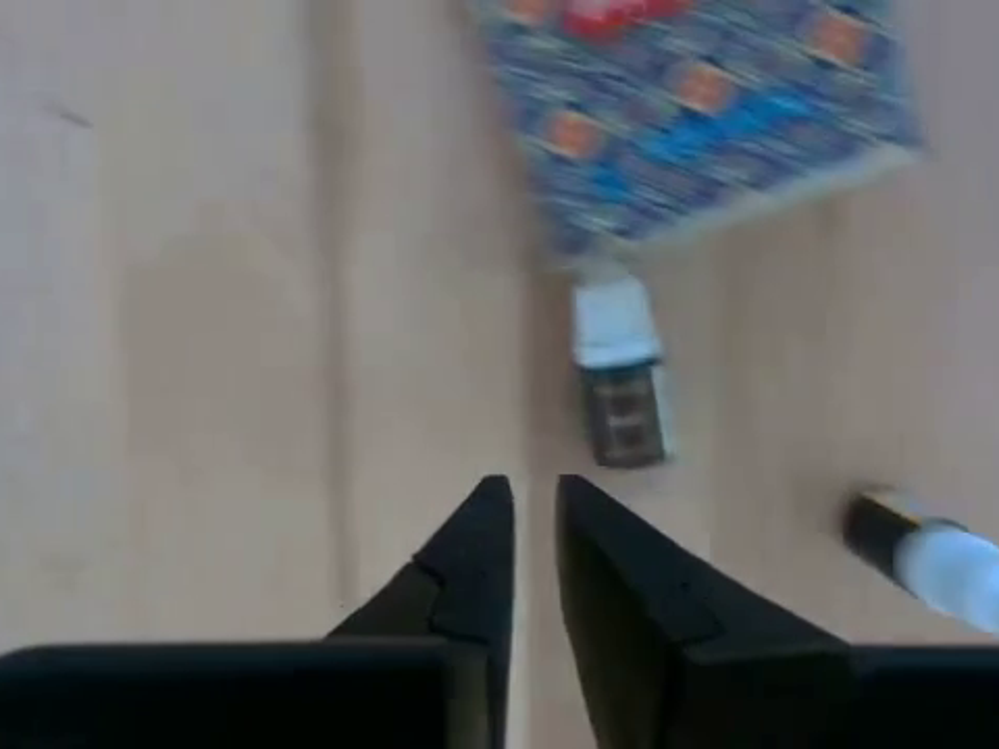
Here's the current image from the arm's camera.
line length the small white-capped bottle near (943, 562) to the white cap near (615, 321)	0.082 meters
the white cap near (615, 321) aperture needed	0.017 meters
